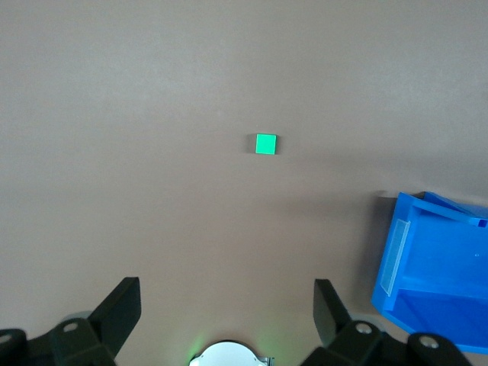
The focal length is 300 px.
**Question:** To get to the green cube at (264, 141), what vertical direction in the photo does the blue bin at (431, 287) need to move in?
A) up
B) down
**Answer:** A)

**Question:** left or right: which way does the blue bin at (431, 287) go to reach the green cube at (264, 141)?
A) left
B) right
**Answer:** A)

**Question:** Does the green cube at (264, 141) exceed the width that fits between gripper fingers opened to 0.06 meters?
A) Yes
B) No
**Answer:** B)

